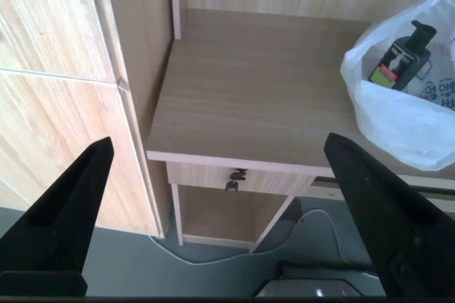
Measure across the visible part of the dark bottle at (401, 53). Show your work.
Actual size ≈ 6.6 cm
Opposite edges: (392, 45), (419, 69)
Apparent size = √((419 − 392)² + (69 − 45)²) = 36 px
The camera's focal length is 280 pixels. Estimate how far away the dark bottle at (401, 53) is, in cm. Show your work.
Distance = focal length × actual size ÷ apparent size = 280 × 6.6 ÷ 36 = 51.3 cm
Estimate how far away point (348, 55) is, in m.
0.509
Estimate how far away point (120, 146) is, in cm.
56.7
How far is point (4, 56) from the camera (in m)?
0.417
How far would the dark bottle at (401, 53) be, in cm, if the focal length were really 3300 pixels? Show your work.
Distance = focal length × actual size ÷ apparent size = 3300 × 6.6 ÷ 36 = 605.0 cm
